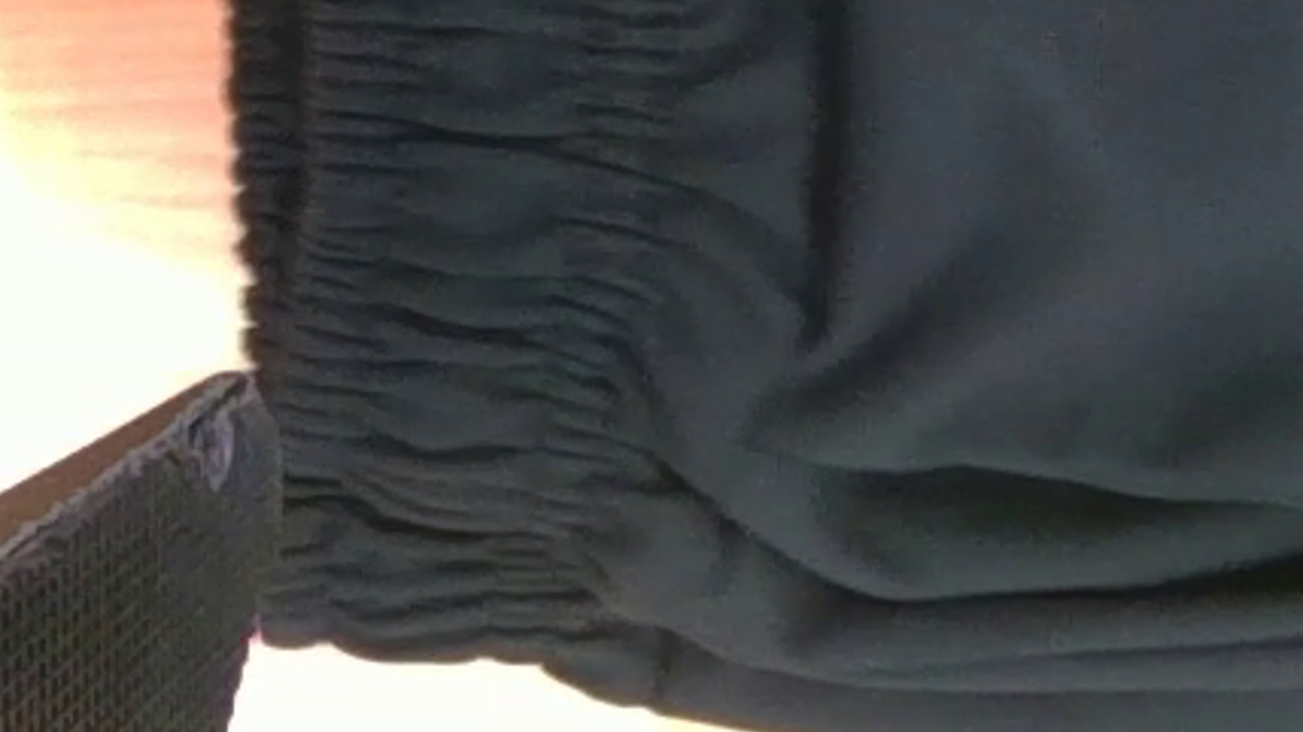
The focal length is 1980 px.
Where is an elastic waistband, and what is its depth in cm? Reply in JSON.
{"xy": [411, 110], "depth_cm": 20.8}
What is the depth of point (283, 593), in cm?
22.8
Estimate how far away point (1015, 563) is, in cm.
24.6
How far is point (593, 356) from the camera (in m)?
0.222
